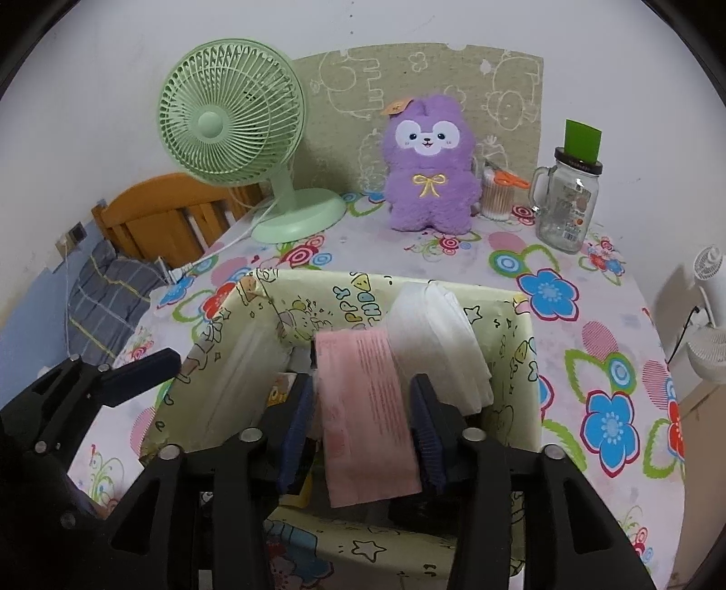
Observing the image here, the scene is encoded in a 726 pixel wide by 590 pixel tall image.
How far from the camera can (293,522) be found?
0.09 meters

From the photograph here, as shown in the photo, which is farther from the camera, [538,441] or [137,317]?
[137,317]

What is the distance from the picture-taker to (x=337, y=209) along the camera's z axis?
0.44m

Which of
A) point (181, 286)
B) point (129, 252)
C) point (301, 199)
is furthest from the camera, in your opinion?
point (129, 252)

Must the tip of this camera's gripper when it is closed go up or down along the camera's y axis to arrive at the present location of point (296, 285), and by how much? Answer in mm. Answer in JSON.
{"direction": "up", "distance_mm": 54}

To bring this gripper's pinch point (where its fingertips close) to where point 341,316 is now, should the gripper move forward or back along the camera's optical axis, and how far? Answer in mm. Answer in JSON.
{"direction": "forward", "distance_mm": 69}

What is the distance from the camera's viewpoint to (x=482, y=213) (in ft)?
1.32

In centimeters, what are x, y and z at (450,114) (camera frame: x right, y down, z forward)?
(13.2, -28.9, 32.1)

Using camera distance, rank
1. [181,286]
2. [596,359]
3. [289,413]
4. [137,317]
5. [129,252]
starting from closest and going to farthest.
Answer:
1. [289,413]
2. [596,359]
3. [181,286]
4. [137,317]
5. [129,252]

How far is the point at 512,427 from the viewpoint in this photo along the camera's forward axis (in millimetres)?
115

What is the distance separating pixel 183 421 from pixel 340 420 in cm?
10.3

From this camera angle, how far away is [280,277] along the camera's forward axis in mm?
191

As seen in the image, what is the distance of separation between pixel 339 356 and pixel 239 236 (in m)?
0.41

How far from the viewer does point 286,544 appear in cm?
7.7

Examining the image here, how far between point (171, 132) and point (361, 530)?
0.46 metres

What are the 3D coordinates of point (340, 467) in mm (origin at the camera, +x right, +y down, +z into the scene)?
(-8, 65, 102)

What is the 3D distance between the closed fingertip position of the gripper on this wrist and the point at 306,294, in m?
0.09

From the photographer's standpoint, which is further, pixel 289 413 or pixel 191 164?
pixel 191 164

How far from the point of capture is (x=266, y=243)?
42.1 centimetres

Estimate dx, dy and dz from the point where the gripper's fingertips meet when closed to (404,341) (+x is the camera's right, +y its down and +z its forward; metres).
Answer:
(0.022, -0.020, 0.015)

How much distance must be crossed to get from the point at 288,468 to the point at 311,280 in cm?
13.2

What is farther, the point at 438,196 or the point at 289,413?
the point at 438,196

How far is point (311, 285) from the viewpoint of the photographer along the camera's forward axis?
0.614 ft

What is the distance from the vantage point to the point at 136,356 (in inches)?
11.25

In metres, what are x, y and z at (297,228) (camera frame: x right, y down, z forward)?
(-0.096, -0.126, 0.408)

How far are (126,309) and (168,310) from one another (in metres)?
0.55

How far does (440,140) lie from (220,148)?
28.6 centimetres
